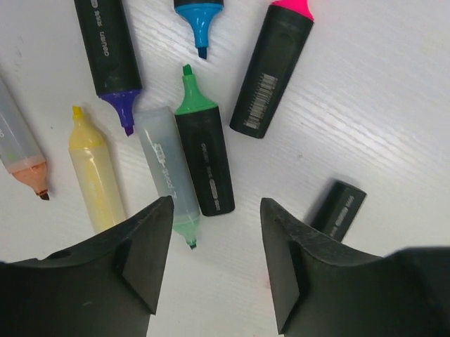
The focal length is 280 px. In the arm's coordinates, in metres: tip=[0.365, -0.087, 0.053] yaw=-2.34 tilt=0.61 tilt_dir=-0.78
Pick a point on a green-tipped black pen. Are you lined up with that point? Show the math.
Green-tipped black pen: at (204, 151)
Where the gripper would land, going straight down: (217, 184)
Error right in the image ≈ -0.008 m
Error up in the image ≈ 0.023 m
Image right, in the arm's axes = (cos(yaw), sin(yaw)) = (cos(-2.34), sin(-2.34)) = (-0.696, -0.718)
Image up, in the arm's axes = (-sin(yaw), cos(yaw)) = (0.718, -0.696)
Move = error right × image right + error up × image up = -0.008 × (-0.696, -0.718) + 0.023 × (0.718, -0.696) = (0.022, -0.010) m
Goal = tip + move = (0.365, -0.087) + (0.022, -0.010) = (0.387, -0.097) m
Length of the move = √(0.022² + (-0.010)²) = 0.024 m
Lined up (within 0.02 m)? 0.024 ≥ 0.02, so no
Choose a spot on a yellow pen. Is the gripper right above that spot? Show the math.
Yellow pen: at (95, 172)
Where the gripper would land, going straight down: (217, 184)
Error right in the image ≈ -0.079 m
Error up in the image ≈ 0.008 m
Image right, in the arm's axes = (cos(yaw), sin(yaw)) = (cos(-2.34), sin(-2.34)) = (-0.696, -0.718)
Image up, in the arm's axes = (-sin(yaw), cos(yaw)) = (0.718, -0.696)
Move = error right × image right + error up × image up = -0.079 × (-0.696, -0.718) + 0.008 × (0.718, -0.696) = (0.061, 0.051) m
Goal = tip + move = (0.365, -0.087) + (0.061, 0.051) = (0.426, -0.036) m
Length of the move = √(0.061² + 0.051²) = 0.080 m
Lined up (within 0.02 m)? 0.080 ≥ 0.02, so no
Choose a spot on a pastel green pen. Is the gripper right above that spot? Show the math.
Pastel green pen: at (167, 172)
Where the gripper would land, going straight down: (217, 184)
Error right in the image ≈ -0.032 m
Error up in the image ≈ 0.008 m
Image right, in the arm's axes = (cos(yaw), sin(yaw)) = (cos(-2.34), sin(-2.34)) = (-0.696, -0.718)
Image up, in the arm's axes = (-sin(yaw), cos(yaw)) = (0.718, -0.696)
Move = error right × image right + error up × image up = -0.032 × (-0.696, -0.718) + 0.008 × (0.718, -0.696) = (0.028, 0.017) m
Goal = tip + move = (0.365, -0.087) + (0.028, 0.017) = (0.393, -0.070) m
Length of the move = √(0.028² + 0.017²) = 0.033 m
Lined up (within 0.02 m)? 0.033 ≥ 0.02, so no
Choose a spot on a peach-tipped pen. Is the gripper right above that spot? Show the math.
Peach-tipped pen: at (17, 144)
Where the gripper would land, going straight down: (217, 184)
Error right in the image ≈ -0.127 m
Error up in the image ≈ 0.028 m
Image right, in the arm's axes = (cos(yaw), sin(yaw)) = (cos(-2.34), sin(-2.34)) = (-0.696, -0.718)
Image up, in the arm's axes = (-sin(yaw), cos(yaw)) = (0.718, -0.696)
Move = error right × image right + error up × image up = -0.127 × (-0.696, -0.718) + 0.028 × (0.718, -0.696) = (0.108, 0.072) m
Goal = tip + move = (0.365, -0.087) + (0.108, 0.072) = (0.473, -0.015) m
Length of the move = √(0.108² + 0.072²) = 0.130 m
Lined up (within 0.02 m)? 0.130 ≥ 0.02, so no
